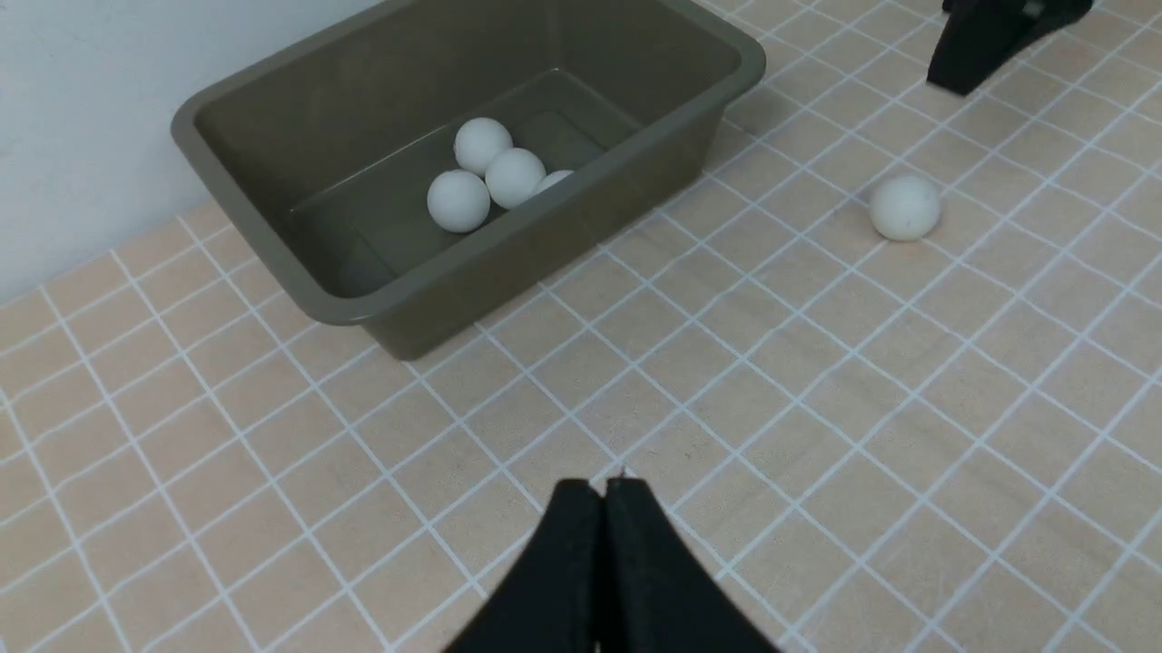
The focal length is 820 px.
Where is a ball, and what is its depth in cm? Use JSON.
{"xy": [457, 202], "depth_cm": 50.8}
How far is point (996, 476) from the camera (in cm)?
40.9
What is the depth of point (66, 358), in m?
0.505
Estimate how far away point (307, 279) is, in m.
0.404
